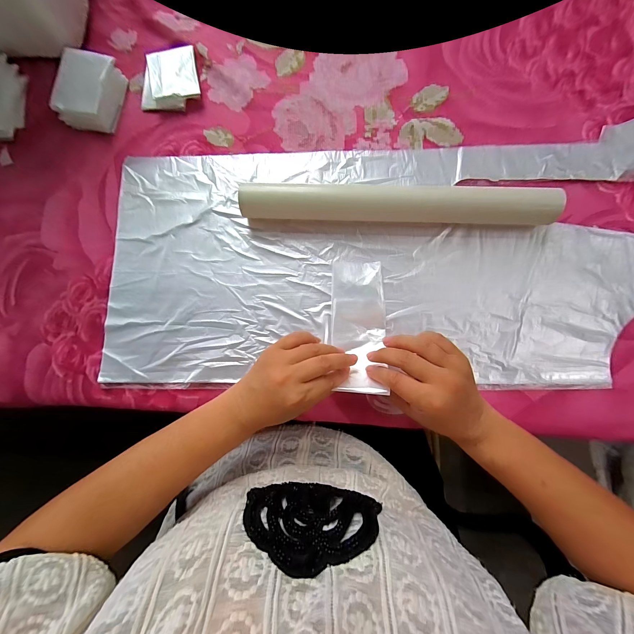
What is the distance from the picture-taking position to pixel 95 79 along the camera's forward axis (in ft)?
1.12

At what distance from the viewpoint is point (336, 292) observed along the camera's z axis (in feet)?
1.06

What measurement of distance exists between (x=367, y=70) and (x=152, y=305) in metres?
0.42

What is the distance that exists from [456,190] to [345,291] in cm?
18.3

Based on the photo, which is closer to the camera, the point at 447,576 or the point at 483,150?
the point at 447,576

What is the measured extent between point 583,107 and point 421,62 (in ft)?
0.69

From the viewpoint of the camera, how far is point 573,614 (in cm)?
18.2

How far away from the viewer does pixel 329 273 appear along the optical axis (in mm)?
332

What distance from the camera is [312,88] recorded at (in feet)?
1.20

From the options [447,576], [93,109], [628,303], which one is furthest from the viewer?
[93,109]

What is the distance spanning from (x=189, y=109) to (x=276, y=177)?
0.503 feet

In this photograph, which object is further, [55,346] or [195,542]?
[55,346]

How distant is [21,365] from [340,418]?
0.40m

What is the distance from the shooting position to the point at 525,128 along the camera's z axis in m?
0.34

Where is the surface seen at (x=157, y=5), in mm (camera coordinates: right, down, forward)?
(-222, -434, 379)

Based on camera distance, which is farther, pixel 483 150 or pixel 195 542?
pixel 483 150

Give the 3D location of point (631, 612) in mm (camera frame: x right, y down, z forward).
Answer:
(213, 200, 184)

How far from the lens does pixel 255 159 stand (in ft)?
1.17

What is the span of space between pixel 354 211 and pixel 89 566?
1.322 feet

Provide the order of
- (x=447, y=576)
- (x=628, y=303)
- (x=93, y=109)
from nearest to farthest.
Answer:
(x=447, y=576)
(x=628, y=303)
(x=93, y=109)

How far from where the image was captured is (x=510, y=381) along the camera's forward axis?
304mm

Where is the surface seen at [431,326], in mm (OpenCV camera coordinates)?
(135, 12, 319)

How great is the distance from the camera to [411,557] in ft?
0.59
